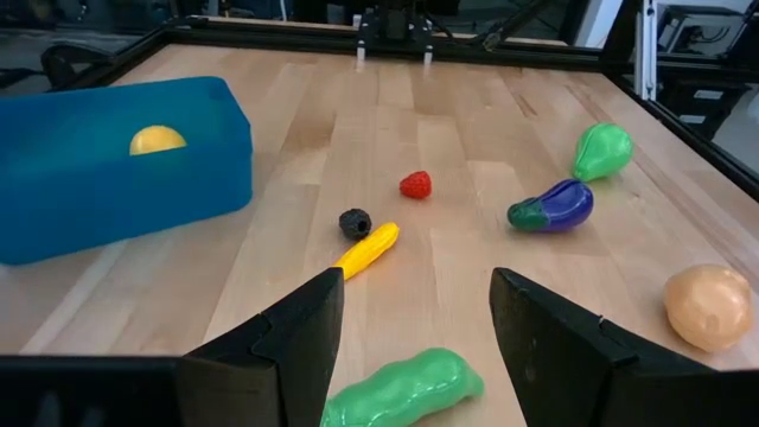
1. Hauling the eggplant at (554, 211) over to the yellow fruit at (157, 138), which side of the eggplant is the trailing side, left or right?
right
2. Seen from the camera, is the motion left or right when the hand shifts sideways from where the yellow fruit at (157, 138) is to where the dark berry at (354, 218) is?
right
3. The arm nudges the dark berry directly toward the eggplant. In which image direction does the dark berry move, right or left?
right
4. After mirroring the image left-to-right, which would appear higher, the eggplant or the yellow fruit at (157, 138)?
the yellow fruit
